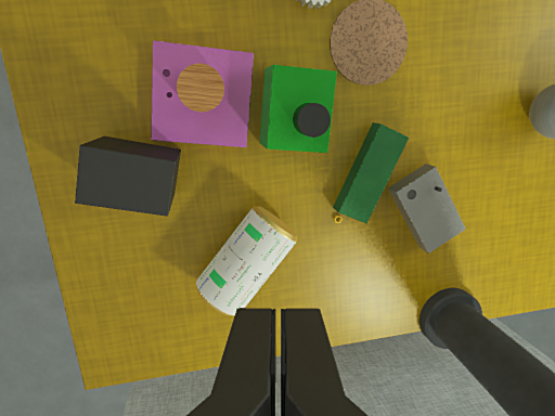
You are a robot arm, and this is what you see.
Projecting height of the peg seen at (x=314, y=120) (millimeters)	25
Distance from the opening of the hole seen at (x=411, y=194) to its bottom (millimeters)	6
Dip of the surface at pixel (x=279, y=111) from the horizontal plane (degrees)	0
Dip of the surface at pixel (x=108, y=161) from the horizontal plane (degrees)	0
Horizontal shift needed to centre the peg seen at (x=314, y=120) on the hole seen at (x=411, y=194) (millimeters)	174
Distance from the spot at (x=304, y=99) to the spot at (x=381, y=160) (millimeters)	133
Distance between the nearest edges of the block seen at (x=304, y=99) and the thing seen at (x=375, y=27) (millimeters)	19
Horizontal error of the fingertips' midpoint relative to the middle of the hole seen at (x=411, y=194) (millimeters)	248
